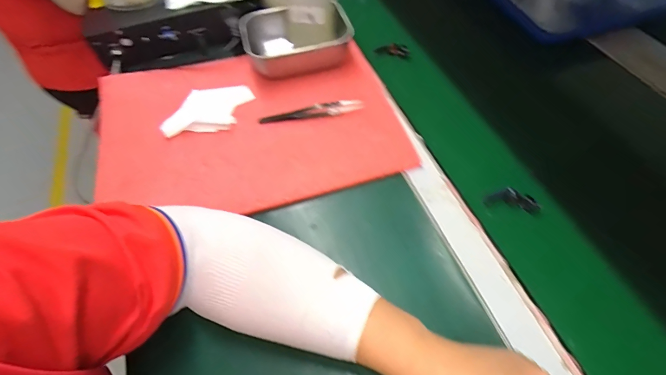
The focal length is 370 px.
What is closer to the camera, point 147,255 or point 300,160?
point 147,255

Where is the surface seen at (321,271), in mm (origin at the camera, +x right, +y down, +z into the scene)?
(-9, 67, 291)

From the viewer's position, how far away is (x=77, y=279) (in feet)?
0.692

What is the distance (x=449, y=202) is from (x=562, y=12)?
0.371 metres

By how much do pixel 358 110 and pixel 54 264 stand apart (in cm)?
32.7

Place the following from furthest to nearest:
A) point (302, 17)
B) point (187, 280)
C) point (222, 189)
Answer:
1. point (302, 17)
2. point (222, 189)
3. point (187, 280)

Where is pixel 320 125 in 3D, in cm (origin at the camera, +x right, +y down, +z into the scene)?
(-1.5, -7.3, 43.5)

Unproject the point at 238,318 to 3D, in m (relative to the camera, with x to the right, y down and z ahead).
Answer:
(-0.073, 0.101, 0.283)

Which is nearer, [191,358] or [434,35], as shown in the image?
[191,358]

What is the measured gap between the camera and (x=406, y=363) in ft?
0.838

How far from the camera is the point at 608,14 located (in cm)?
52.0

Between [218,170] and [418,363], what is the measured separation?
0.280 m

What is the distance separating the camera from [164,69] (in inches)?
19.34

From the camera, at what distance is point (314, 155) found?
41.1 cm

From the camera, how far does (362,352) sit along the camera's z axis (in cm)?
26.4

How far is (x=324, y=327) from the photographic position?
270mm

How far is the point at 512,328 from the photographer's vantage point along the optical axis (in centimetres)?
30.2

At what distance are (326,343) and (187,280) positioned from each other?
11.6cm

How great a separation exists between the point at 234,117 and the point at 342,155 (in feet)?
0.477

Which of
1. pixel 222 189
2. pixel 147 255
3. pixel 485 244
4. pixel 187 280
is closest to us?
pixel 147 255

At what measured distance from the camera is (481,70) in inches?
31.80

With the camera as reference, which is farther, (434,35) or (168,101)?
(434,35)

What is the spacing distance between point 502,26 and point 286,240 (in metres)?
0.685
